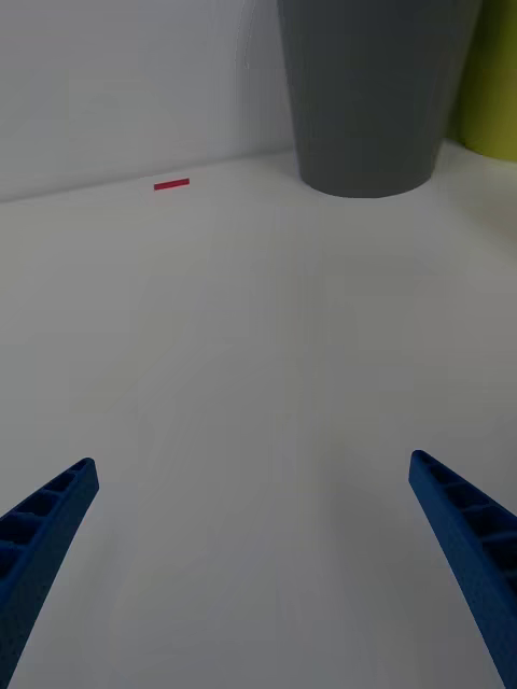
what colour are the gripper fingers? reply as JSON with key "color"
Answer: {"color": "blue"}
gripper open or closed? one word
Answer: Open
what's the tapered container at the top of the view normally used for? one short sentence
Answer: It's normally used for holding things put into it.
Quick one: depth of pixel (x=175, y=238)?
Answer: 43.7 cm
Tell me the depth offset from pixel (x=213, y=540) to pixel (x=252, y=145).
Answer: 36.0 cm
